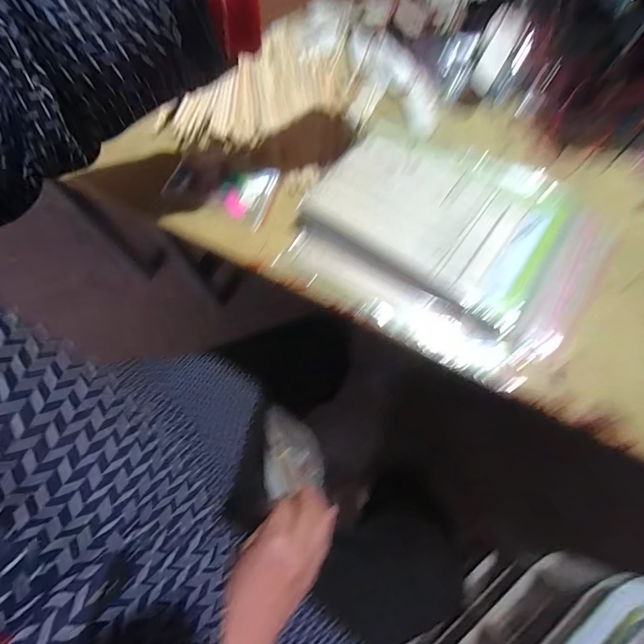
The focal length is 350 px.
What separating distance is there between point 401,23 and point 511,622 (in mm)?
702

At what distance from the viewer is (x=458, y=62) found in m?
0.39

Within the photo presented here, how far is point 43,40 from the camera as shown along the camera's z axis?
22.5cm

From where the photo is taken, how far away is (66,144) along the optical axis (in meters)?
0.26

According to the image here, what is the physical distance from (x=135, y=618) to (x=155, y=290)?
3.240 ft

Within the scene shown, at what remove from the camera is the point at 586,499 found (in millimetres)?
544

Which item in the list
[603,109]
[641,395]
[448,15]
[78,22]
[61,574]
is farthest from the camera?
[448,15]

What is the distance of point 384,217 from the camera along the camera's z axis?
323 millimetres

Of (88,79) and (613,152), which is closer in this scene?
(88,79)

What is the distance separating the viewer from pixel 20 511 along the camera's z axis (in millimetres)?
155

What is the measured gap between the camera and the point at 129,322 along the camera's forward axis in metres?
1.06

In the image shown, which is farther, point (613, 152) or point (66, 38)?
point (613, 152)

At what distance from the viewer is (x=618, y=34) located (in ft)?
1.03

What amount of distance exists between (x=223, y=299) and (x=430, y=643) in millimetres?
942

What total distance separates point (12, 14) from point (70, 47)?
0.03 metres

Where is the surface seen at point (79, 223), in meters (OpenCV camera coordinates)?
(-0.585, -0.238, 0.832)

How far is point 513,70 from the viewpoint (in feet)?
1.26

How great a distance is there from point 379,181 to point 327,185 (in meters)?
0.05

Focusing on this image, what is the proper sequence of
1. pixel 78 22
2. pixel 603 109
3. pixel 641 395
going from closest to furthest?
1. pixel 78 22
2. pixel 641 395
3. pixel 603 109

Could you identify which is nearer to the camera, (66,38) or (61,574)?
(61,574)

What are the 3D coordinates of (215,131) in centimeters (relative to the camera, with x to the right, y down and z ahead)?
(-12.0, -21.5, 39.1)

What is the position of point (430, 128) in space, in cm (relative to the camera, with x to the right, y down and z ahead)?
(12.6, -22.6, 40.4)

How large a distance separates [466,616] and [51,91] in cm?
67.4
